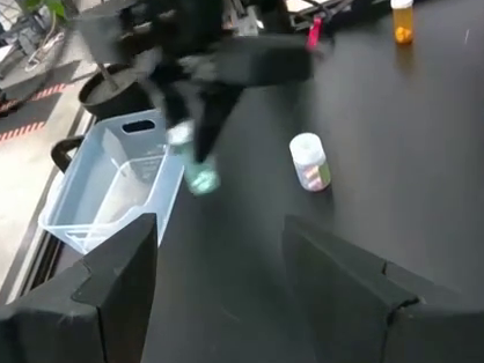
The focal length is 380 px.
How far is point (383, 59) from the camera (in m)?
0.526
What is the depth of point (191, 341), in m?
0.364
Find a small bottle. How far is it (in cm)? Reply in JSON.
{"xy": [306, 147], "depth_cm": 39.5}
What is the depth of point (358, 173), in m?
0.415
